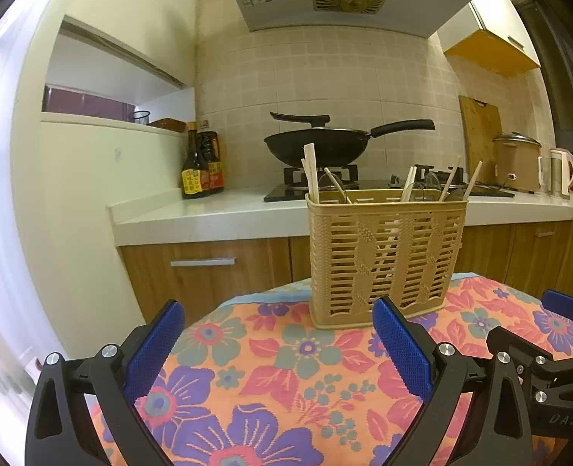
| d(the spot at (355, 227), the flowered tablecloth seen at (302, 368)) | 14.4 cm |
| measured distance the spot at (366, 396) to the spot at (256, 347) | 12.6 cm |
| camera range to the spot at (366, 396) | 15.8 cm |
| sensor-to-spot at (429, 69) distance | 77.2 cm |
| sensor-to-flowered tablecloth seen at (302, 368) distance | 20.0 cm |
